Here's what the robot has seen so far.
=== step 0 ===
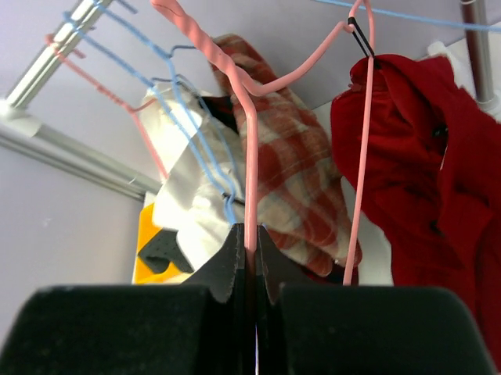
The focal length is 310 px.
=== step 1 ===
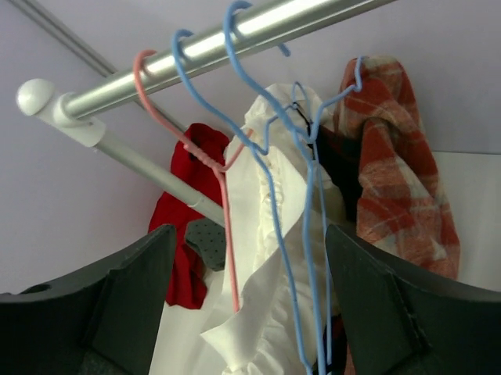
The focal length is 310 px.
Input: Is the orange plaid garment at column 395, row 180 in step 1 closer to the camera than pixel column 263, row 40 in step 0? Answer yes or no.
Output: Yes.
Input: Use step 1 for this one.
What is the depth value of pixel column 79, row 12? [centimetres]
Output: About 62.3 cm.
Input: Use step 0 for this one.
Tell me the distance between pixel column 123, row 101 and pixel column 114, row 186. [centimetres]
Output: About 42.7 cm.
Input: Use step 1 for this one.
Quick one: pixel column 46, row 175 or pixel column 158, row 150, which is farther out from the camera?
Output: Pixel column 158, row 150.
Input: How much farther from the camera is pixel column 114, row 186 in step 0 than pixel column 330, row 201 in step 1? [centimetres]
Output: 72.4 cm.
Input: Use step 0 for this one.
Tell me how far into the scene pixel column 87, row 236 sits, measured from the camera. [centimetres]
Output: About 95.6 cm.
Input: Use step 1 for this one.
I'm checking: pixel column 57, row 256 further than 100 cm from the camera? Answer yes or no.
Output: No.
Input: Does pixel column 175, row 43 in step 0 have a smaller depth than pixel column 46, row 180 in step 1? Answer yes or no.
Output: Yes.
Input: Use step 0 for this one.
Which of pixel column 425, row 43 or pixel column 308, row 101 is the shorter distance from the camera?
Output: Pixel column 425, row 43.
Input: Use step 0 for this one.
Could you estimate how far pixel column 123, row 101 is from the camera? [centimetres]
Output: About 73.6 cm.
